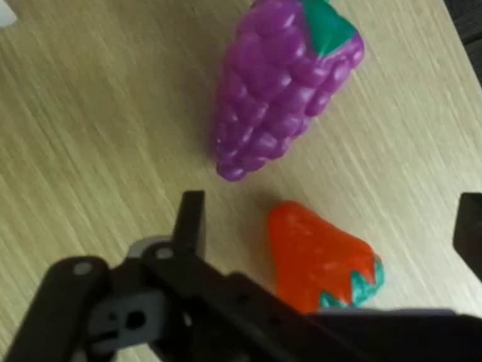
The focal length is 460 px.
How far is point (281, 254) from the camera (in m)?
0.185
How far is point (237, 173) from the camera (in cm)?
18.6
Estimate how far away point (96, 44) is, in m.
0.185
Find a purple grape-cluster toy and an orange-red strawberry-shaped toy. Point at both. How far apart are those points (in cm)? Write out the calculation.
Purple grape-cluster toy: pixel (278, 87), depth ≈ 16.6 cm
Orange-red strawberry-shaped toy: pixel (313, 257), depth ≈ 17.4 cm
Difference in the image plane ≈ 6.5 cm
Depth difference = 17.4 - 16.6 = 0.8 cm
Distance = sqrt(difference in the image plane^2 + depth difference^2) = sqrt(6.5^2 + 0.8^2) = 6.5 cm
